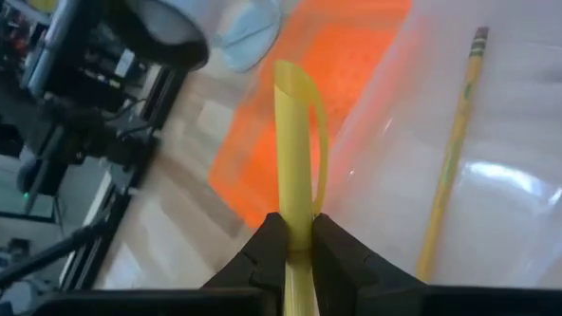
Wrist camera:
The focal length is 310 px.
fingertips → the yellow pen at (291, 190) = 1.6 cm
